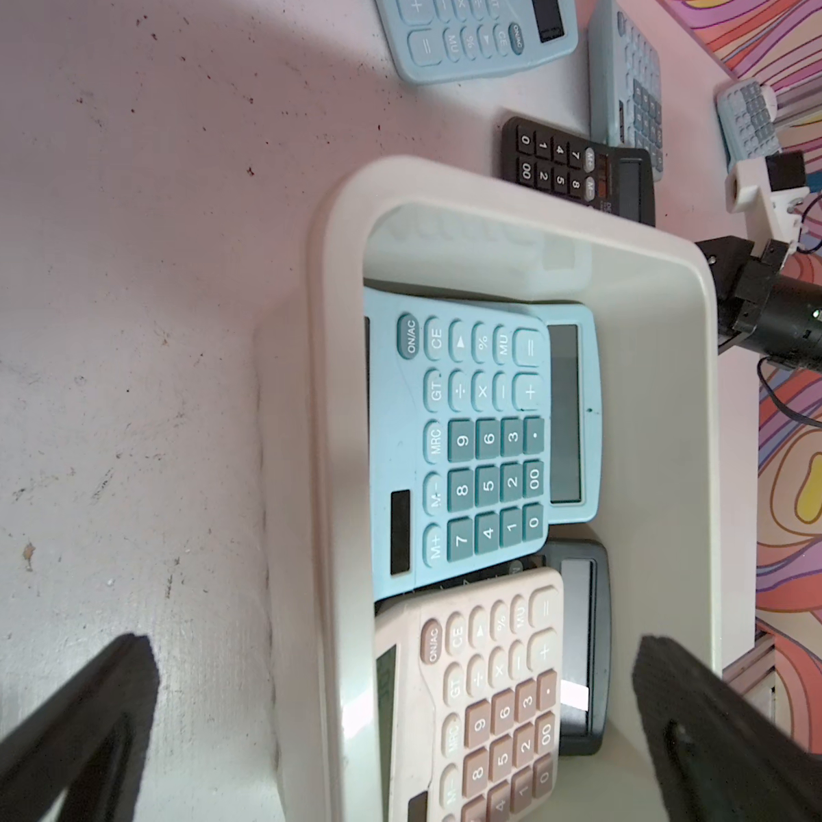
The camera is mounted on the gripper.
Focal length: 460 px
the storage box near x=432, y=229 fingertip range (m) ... 0.12
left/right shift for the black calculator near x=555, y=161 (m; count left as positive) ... -0.11
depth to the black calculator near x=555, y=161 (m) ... 0.35
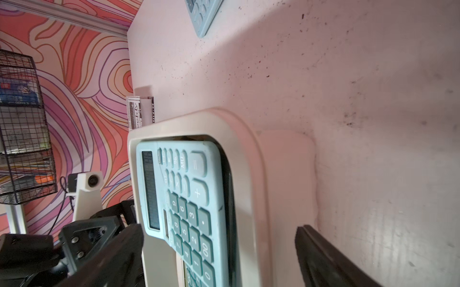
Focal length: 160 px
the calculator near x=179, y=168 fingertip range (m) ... 0.07
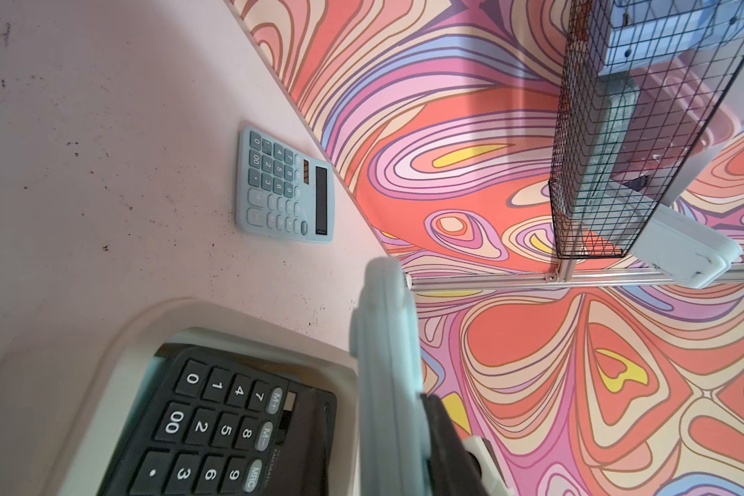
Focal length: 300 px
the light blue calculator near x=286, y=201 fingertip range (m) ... 0.34
